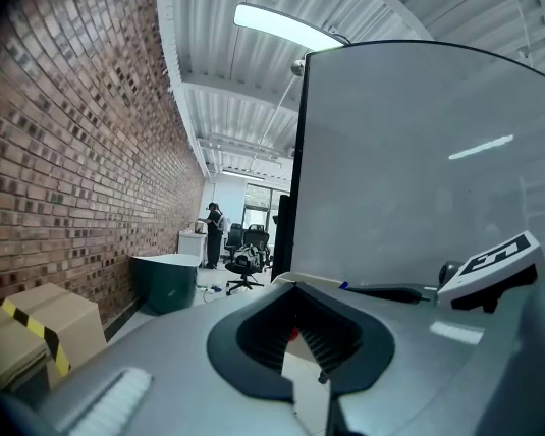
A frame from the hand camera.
**is the camera less than 4 m away from the surface at 174,192
(yes/no)**
Yes

**ok so the surface at 210,165 and the surface at 404,176, which one is further away from the camera in this shot**
The surface at 210,165

**What is the distance between the surface at 186,302 and the surface at 404,176, measured point to point?**
1.93 m

